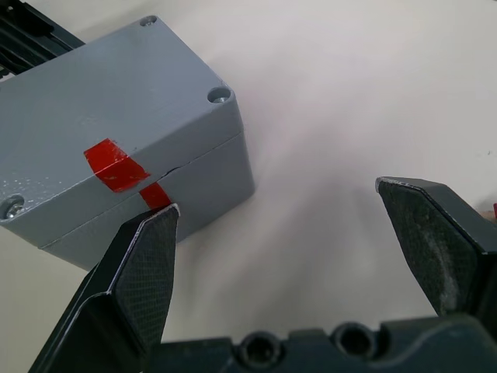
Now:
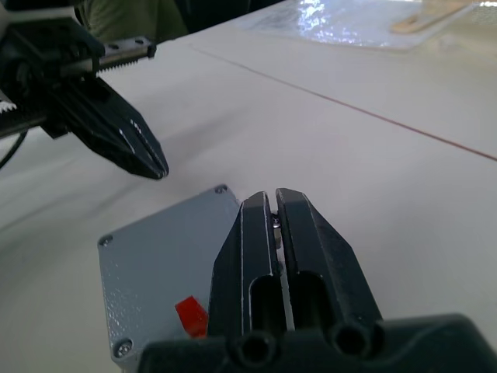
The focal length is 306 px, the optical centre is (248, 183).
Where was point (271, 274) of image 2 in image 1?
on the gripper
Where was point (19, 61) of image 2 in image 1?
out of view
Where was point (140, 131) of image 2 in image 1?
moved
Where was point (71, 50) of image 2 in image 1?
out of view
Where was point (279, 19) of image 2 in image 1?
out of view
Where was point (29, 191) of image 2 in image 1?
out of view
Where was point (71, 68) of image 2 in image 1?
out of view
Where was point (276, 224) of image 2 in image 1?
on the gripper
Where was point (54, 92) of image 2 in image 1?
out of view
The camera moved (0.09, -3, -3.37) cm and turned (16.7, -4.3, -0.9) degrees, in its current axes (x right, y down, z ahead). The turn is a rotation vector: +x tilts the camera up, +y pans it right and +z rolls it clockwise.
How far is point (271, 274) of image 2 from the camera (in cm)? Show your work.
Match in image 1: it moves with the camera, so can't triangulate
Estimated depth ≈ 6.4 cm
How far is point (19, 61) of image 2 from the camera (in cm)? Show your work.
Match in image 1: out of view, so can't triangulate
Estimated depth ≈ 14.6 cm
